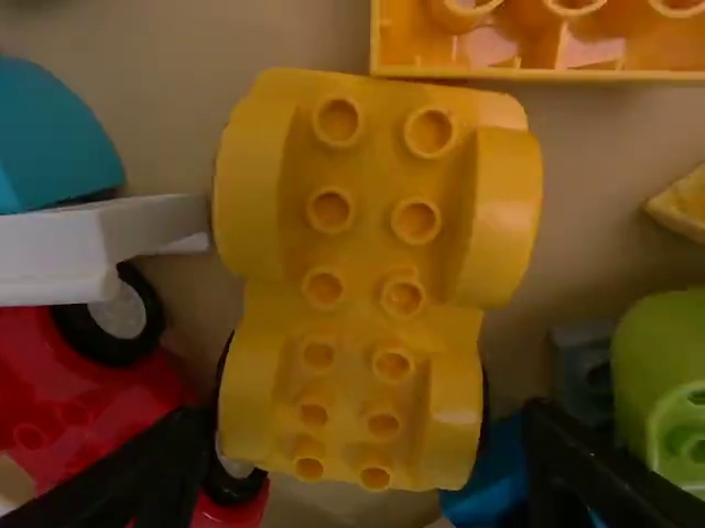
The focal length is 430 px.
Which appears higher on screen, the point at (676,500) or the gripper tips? The gripper tips.
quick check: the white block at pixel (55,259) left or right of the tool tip Left.
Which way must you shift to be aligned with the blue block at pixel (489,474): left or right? Right.
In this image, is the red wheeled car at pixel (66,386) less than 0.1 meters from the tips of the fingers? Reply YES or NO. YES.
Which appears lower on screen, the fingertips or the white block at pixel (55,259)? The fingertips.
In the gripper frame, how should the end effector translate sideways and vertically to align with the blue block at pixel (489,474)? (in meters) 0.033 meters to the right; 0.025 meters down.
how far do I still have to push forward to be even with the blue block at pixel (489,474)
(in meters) 0.007 meters.
